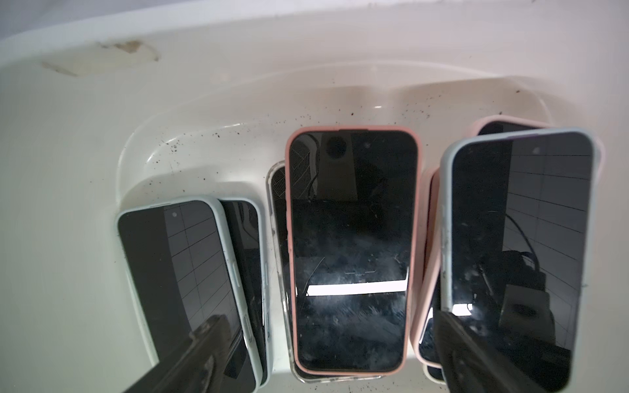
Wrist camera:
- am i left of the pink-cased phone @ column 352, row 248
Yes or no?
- Yes
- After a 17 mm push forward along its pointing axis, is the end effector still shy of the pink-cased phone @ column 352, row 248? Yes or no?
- Yes
